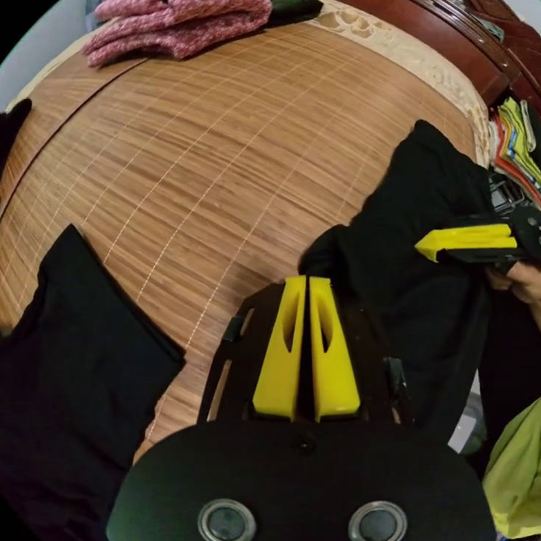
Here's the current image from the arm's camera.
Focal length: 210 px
Question: Between pixel (x=235, y=202) and pixel (x=340, y=125), which is further from where the shot was taken?
Answer: pixel (x=340, y=125)

Question: If I drew a straight line from pixel (x=235, y=202) to pixel (x=446, y=294), how long would it be? [centimeters] Roughly is fine. Just the number.
Answer: 26

Question: From pixel (x=301, y=133), how far is pixel (x=215, y=207)? [centimeters] Roughly is fine. Just the number.
Answer: 15

Question: Quick one: depth of pixel (x=446, y=294)? [centimeters] Roughly is fine. Just the number.
Answer: 19

Question: What's the z-distance of pixel (x=443, y=147) from the camera? [centimeters] Roughly is fine. Just the number.
Answer: 23

Question: Find which of pixel (x=301, y=133) and pixel (x=215, y=207) lies farther from the camera.
Answer: pixel (x=301, y=133)

